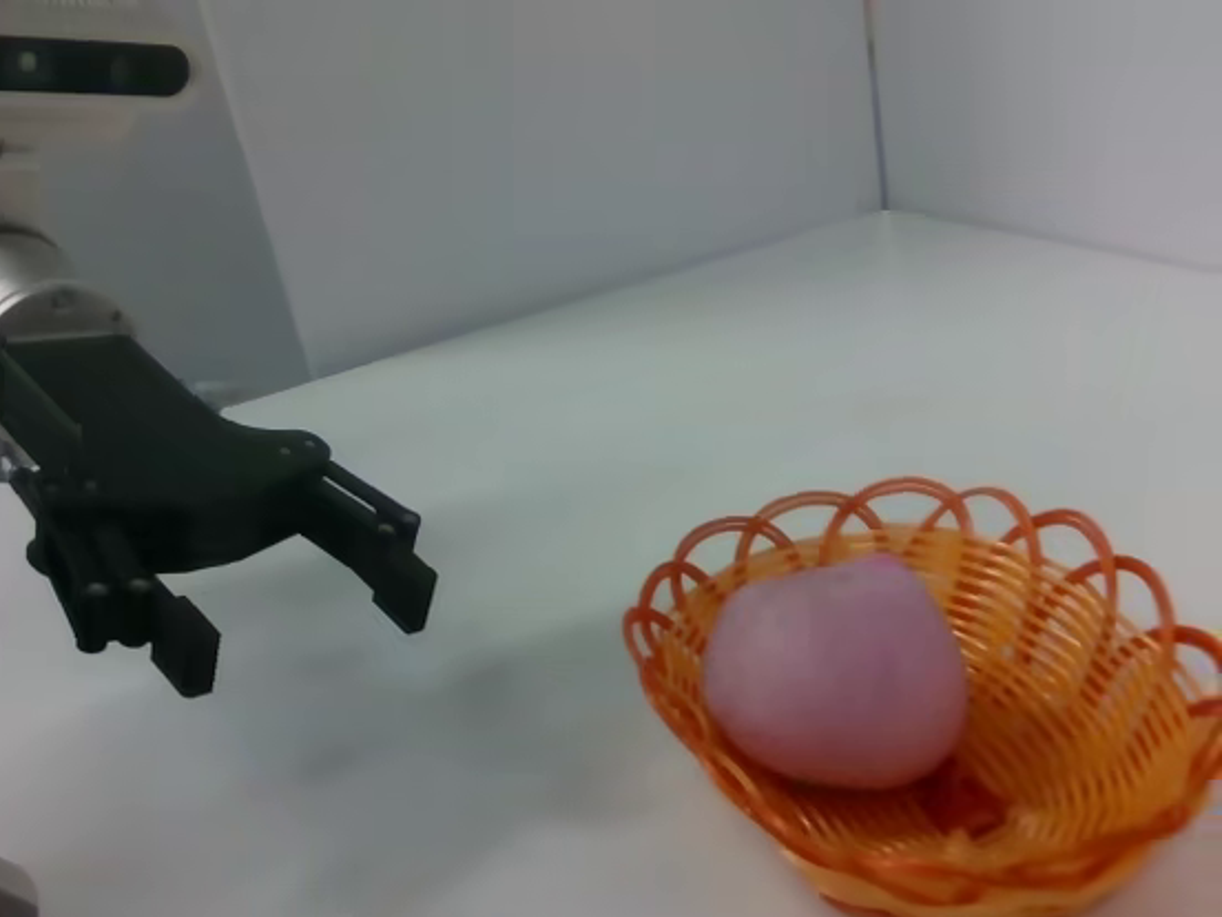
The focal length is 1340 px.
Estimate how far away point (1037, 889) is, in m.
0.251
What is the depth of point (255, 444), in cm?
37.4
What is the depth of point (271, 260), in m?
0.794
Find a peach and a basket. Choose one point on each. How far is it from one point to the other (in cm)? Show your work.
Peach: pixel (835, 672), depth ≈ 30.4 cm
Basket: pixel (1112, 776), depth ≈ 30.1 cm
Difference in the image plane ≈ 6.4 cm
Depth difference = 30.4 - 30.1 = 0.3 cm
Straight-line distance = √(difference in the image plane² + depth difference²) = √(6.4² + 0.3²) = 6.4 cm
